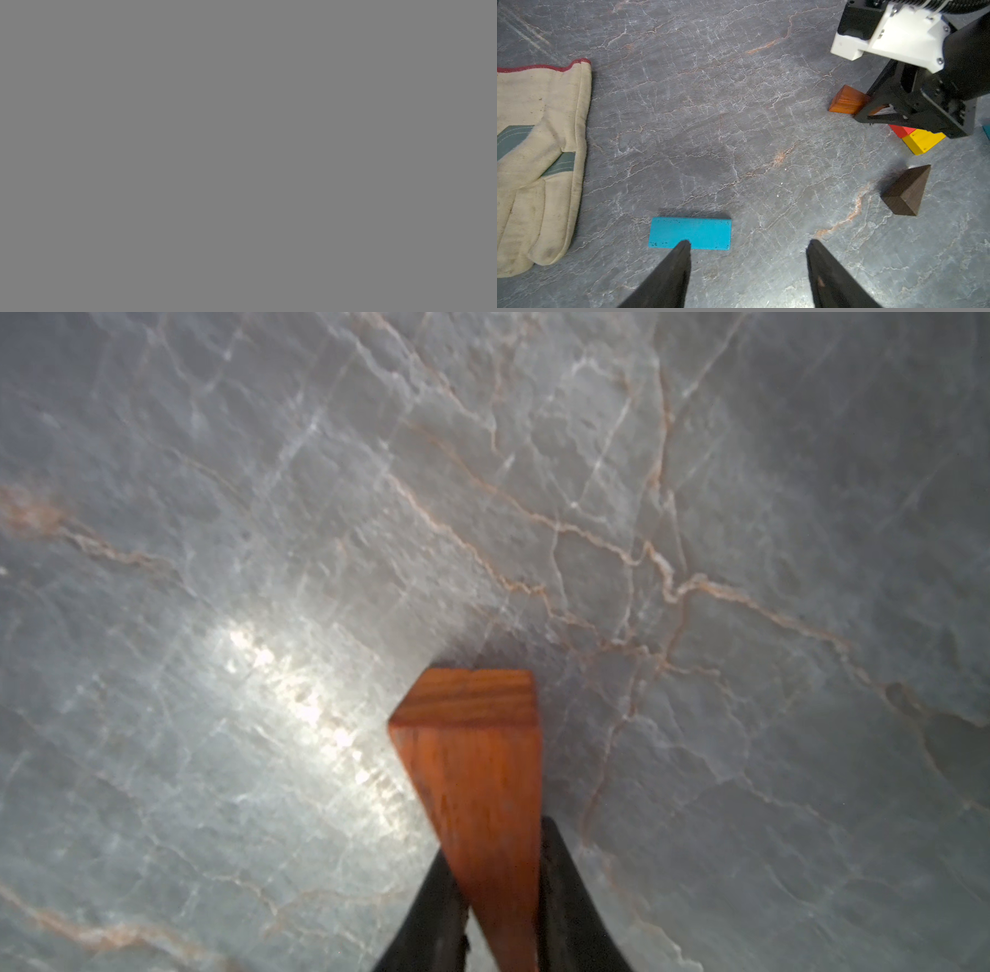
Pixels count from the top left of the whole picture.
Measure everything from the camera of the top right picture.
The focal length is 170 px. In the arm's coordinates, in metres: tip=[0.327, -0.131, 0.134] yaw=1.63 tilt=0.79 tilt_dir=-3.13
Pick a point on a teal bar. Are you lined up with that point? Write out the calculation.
Teal bar: at (691, 232)
Going straight down, the gripper lands at: (741, 229)
Offset right in the image ~ -0.057 m
Offset up in the image ~ -0.001 m
Image right, in the arm's axes = (cos(yaw), sin(yaw)) = (cos(1.63), sin(1.63)) = (-0.059, 0.998)
Image up, in the arm's axes = (-sin(yaw), cos(yaw)) = (-0.998, -0.059)
Move = offset right * image right + offset up * image up = -0.057 * (-0.059, 0.998) + (-0.001) * (-0.998, -0.059) = (0.004, -0.057) m
Target = tip + move = (0.327, -0.131) + (0.004, -0.057) = (0.331, -0.188) m
Length of the move = sqrt(0.004**2 + (-0.057)**2) = 0.057 m
Lined up (within 0.02 m)? 0.057 >= 0.02, so no
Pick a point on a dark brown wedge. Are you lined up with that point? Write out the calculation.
Dark brown wedge: at (905, 190)
Going straight down, the gripper lands at: (741, 229)
Offset right in the image ~ 0.189 m
Offset up in the image ~ 0.041 m
Image right, in the arm's axes = (cos(yaw), sin(yaw)) = (cos(1.63), sin(1.63)) = (-0.059, 0.998)
Image up, in the arm's axes = (-sin(yaw), cos(yaw)) = (-0.998, -0.059)
Move = offset right * image right + offset up * image up = 0.189 * (-0.059, 0.998) + 0.041 * (-0.998, -0.059) = (-0.052, 0.186) m
Target = tip + move = (0.327, -0.131) + (-0.052, 0.186) = (0.275, 0.055) m
Length of the move = sqrt((-0.052)**2 + 0.186**2) = 0.193 m
Lined up (within 0.02 m)? 0.193 >= 0.02, so no
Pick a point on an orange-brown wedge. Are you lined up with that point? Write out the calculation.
Orange-brown wedge: at (847, 100)
Going straight down, the gripper lands at: (741, 229)
Offset right in the image ~ 0.139 m
Offset up in the image ~ 0.152 m
Image right, in the arm's axes = (cos(yaw), sin(yaw)) = (cos(1.63), sin(1.63)) = (-0.059, 0.998)
Image up, in the arm's axes = (-sin(yaw), cos(yaw)) = (-0.998, -0.059)
Move = offset right * image right + offset up * image up = 0.139 * (-0.059, 0.998) + 0.152 * (-0.998, -0.059) = (-0.160, 0.130) m
Target = tip + move = (0.327, -0.131) + (-0.160, 0.130) = (0.167, -0.001) m
Length of the move = sqrt((-0.160)**2 + 0.130**2) = 0.206 m
Lined up (within 0.02 m)? 0.206 >= 0.02, so no
